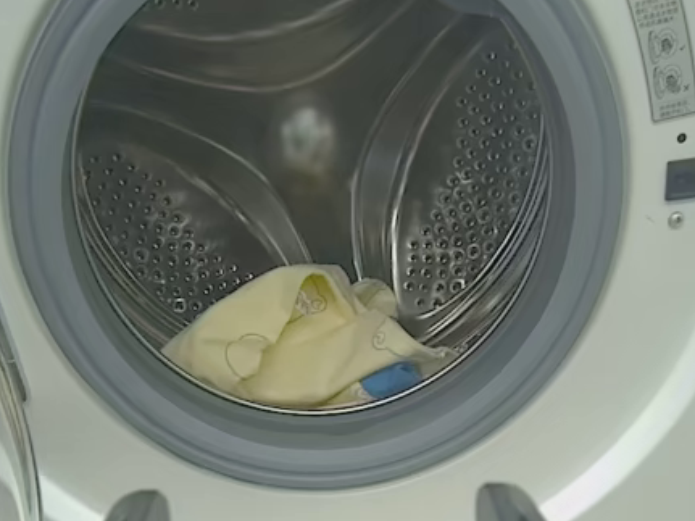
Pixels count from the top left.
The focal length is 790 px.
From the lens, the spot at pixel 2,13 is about 42.0 centimetres away.
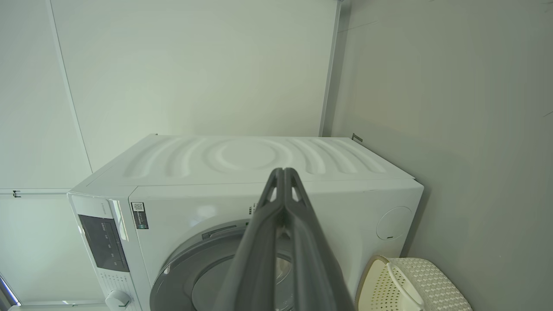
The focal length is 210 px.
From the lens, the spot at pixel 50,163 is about 95.6 centimetres away.
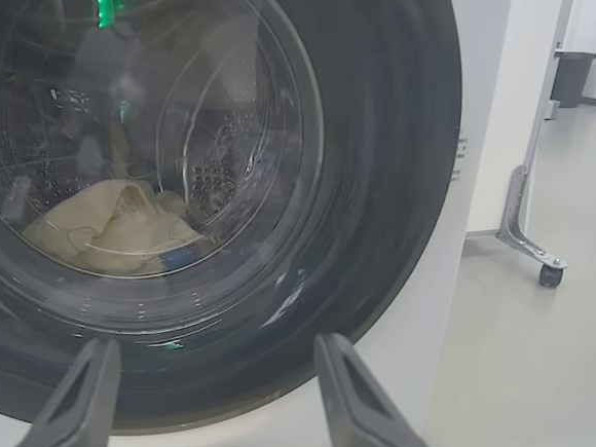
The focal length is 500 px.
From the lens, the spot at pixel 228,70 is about 43.7 centimetres away.
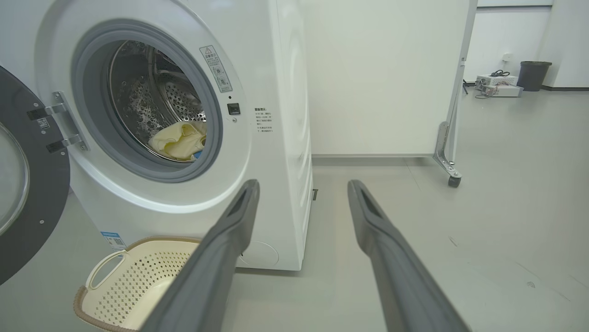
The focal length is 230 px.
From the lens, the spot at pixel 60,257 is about 79.3 centimetres away.
